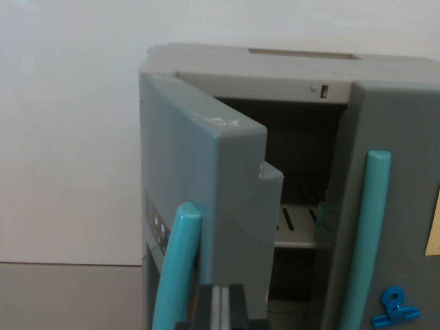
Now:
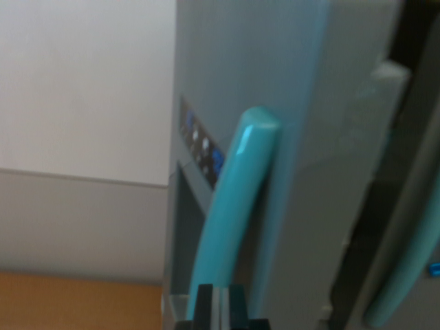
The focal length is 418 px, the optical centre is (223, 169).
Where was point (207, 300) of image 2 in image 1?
on the gripper
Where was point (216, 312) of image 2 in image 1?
on the gripper
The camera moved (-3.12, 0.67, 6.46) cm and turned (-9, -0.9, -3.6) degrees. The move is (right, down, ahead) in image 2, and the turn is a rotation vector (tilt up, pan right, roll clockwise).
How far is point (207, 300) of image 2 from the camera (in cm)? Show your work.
Match in image 1: it moves with the camera, so can't triangulate
Depth ~ 13.6 cm
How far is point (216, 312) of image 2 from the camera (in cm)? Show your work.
Match in image 1: it moves with the camera, so can't triangulate
Depth ~ 12.9 cm
